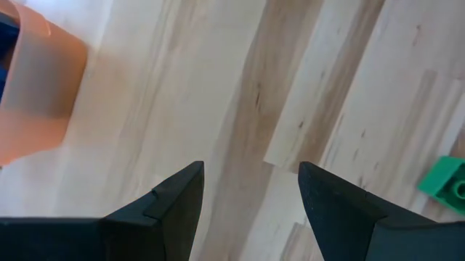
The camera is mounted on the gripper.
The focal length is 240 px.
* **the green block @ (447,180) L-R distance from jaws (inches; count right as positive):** +5
